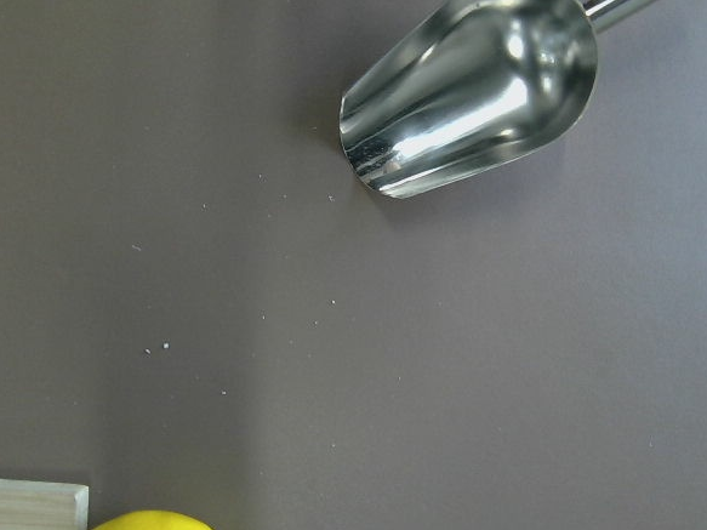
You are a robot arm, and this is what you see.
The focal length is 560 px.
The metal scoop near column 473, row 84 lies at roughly 313 mm from the camera.
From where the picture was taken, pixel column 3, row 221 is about 334 mm away.
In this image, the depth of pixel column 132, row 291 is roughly 337 mm.
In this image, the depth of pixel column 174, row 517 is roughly 313 mm.
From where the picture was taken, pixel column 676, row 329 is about 351 mm away.
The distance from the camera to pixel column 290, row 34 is 342 mm.
